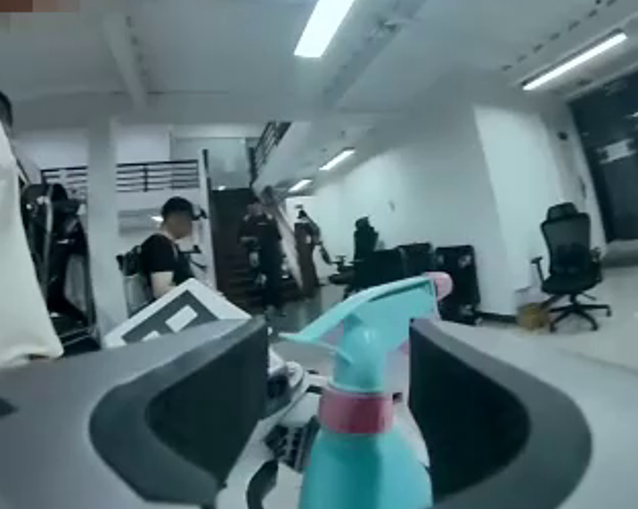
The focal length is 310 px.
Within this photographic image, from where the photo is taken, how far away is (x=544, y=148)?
11.124ft

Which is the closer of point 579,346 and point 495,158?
point 579,346

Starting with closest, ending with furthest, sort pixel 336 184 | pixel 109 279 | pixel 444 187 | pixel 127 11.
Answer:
pixel 127 11, pixel 109 279, pixel 444 187, pixel 336 184

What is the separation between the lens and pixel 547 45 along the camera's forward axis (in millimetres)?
2482

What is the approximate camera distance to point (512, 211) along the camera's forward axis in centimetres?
308.8

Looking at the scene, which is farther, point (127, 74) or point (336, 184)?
point (336, 184)

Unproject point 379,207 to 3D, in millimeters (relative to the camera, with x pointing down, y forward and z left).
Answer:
(-745, 4948, -984)

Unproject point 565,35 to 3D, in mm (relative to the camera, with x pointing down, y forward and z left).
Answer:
(-2231, 2236, -2748)

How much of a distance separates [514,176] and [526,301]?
56.21 inches

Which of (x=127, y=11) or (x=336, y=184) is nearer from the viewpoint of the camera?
(x=127, y=11)

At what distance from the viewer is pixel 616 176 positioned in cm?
343.4

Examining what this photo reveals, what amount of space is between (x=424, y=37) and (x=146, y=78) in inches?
110.54

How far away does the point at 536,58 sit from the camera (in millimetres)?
2653

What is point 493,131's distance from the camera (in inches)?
120.52

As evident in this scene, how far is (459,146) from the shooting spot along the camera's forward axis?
10.785 ft

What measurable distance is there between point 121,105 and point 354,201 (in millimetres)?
3948

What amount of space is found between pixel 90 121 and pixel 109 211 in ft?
3.418

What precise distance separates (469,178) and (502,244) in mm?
833

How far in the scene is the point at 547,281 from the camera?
109.47 inches

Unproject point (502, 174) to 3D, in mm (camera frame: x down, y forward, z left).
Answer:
(-813, 3065, -2059)

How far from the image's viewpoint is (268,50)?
2.361 meters

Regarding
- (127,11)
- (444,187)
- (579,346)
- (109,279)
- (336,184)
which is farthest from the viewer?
(336,184)

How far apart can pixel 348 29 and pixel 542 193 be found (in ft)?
10.059
